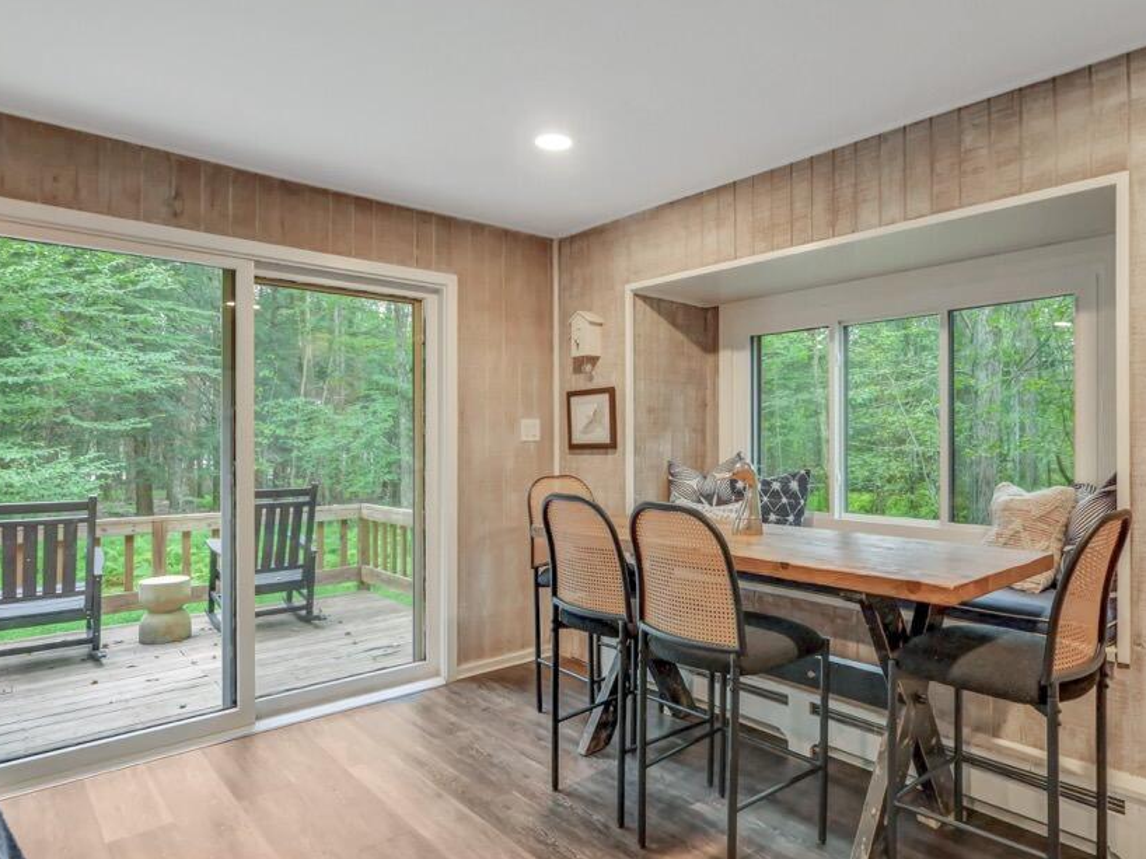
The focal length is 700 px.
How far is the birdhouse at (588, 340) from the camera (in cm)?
379.0
